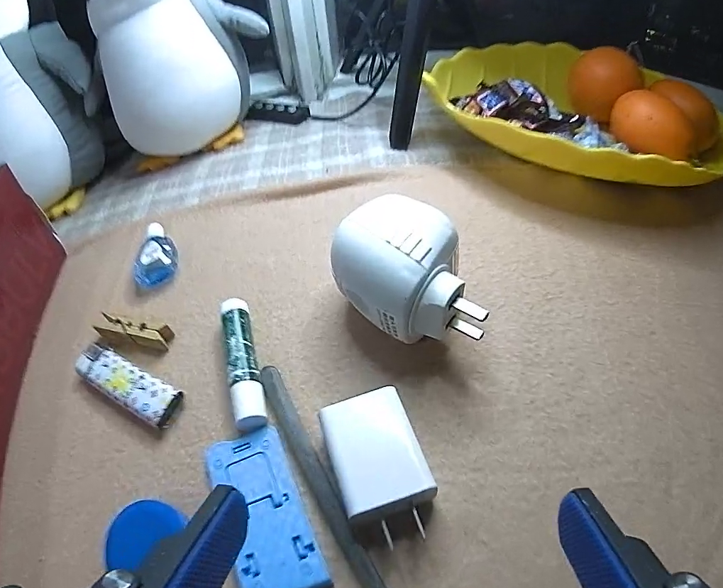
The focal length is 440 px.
Locate a lighter with one point. It may not be in the frame, in which case answer "NOT_FOUND".
[129, 387]
Find the distance between the clothespin and the camera. It may not be in the frame, in which case answer "NOT_FOUND".
227mm
Point to the small blue bottle. It may not be in the frame, in which case answer "NOT_FOUND".
[155, 254]
Which of the surface at [575, 452] and the surface at [415, 8] is at the front, depth-wise?
the surface at [575, 452]
